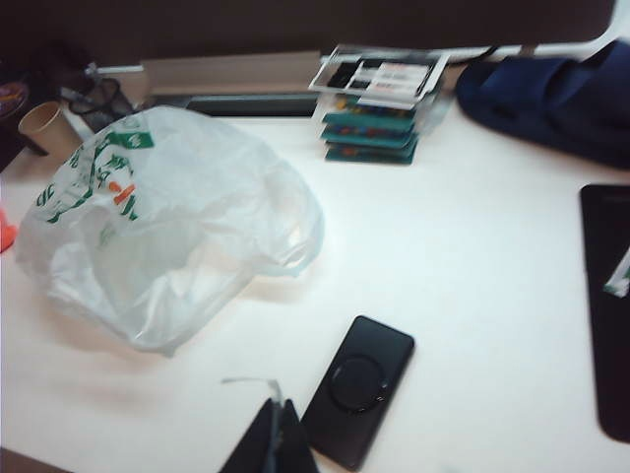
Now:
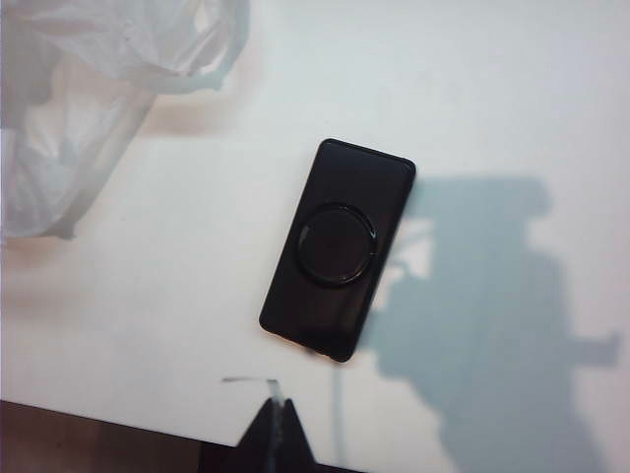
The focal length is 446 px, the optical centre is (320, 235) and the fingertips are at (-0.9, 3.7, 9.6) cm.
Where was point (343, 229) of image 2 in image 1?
[363, 372]
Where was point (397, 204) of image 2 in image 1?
[400, 362]
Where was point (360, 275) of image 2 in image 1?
[370, 407]
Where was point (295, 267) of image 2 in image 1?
[328, 394]
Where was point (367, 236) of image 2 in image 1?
[379, 380]
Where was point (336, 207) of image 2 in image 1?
[361, 357]
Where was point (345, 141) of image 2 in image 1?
[371, 319]
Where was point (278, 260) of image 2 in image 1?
[317, 387]
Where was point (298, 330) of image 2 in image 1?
[324, 442]
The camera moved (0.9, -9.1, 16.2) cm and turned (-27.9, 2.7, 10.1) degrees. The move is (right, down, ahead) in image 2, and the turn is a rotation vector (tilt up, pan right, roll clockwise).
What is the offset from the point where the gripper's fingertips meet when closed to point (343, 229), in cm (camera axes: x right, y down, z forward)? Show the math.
Same point in image 1: (363, 372)
Lens distortion: small
Corrected for the turn = (363, 372) rotated by (27.9, -2.7, -10.1) degrees = (344, 143)
Shift in y = 143 − 229 = -86 px
Pixels from centre = 143 − 235 = -92 px
Depth = (focal length × move down − pixels from centre × move ahead) / shift = (446 × (-9.1) − (-92) × 16.2) / (-86) = (-4058.6 − (-1490.4)) / (-86) = -2568.2 / (-86) = 29.9 cm
Right of the camera = (x − centre x) × depth / focal length = (343 − 320) × 29.9 / 446 = 1.5 cm
Down from the camera = (y − centre y) × depth / focal length = (229 − 235) × 29.9 / 446 = -0.4 cm
Offset = (right, down, depth) − fingertips = (1.5, -0.4, 29.9) − (-0.9, 3.7, 9.6) = (2.4, -4.1, 20.3) cm
Between the fingers? no
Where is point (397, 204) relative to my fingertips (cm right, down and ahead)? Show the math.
Same point in image 1: (400, 362)
Lens distortion: small
Corrected for the turn = (400, 362) rotated by (27.9, -2.7, -10.1) degrees = (379, 127)
Shift in y = 127 − 204 = -77 px
Pixels from centre = 127 − 235 = -108 px
Depth = (focal length × move down − pixels from centre × move ahead) / shift = (446 × (-9.1) − (-108) × 16.2) / (-77) = (-4058.6 − (-1749.6)) / (-77) = -2309 / (-77) = 30.0 cm
Right of the camera = (x − centre x) × depth / focal length = (397 − 320) × 30.0 / 446 = 5.2 cm
Down from the camera = (y − centre y) × depth / focal length = (204 − 235) × 30.0 / 446 = -2.1 cm
Offset = (right, down, depth) − fingertips = (5.2, -2.1, 30.0) − (-0.9, 3.7, 9.6) = (6.1, -5.8, 20.4) cm
Between the fingers? no
